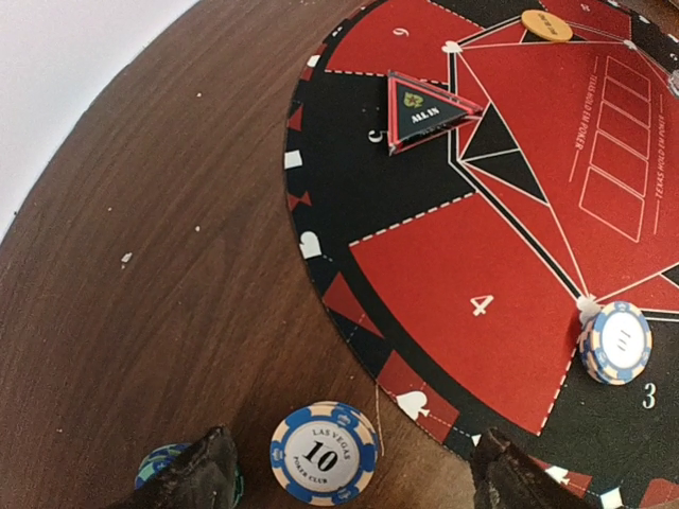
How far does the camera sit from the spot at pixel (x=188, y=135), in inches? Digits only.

9.0

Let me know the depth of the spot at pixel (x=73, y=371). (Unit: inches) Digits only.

7.0

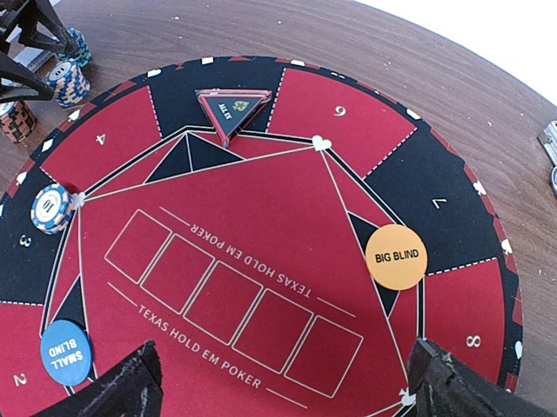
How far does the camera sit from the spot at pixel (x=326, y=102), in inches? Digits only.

10.2

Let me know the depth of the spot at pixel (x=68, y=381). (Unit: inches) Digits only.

5.6

